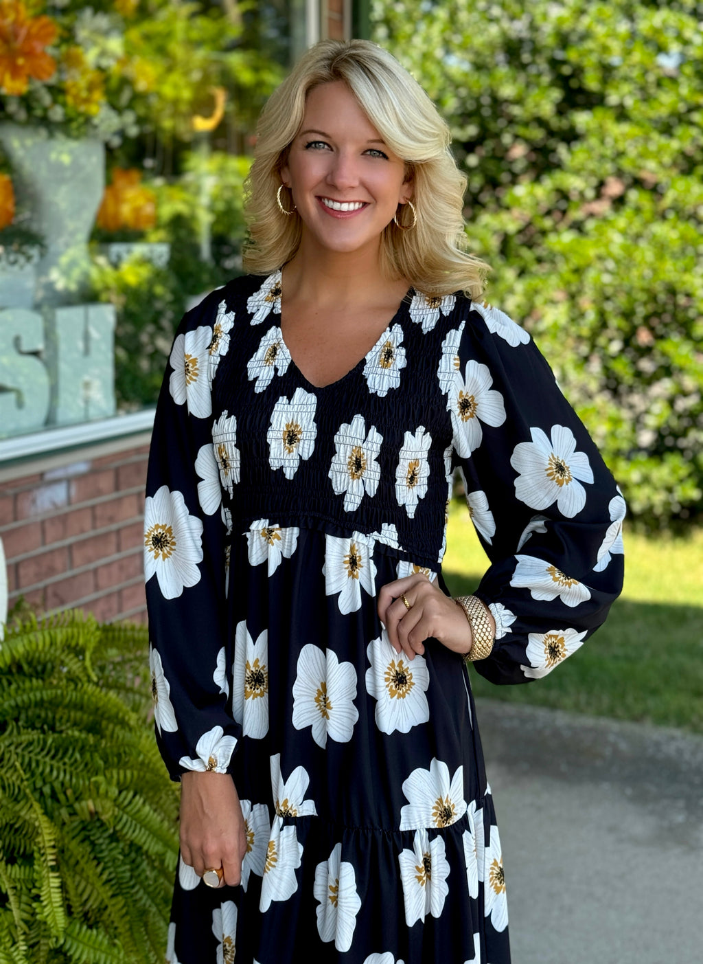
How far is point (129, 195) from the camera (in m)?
4.316
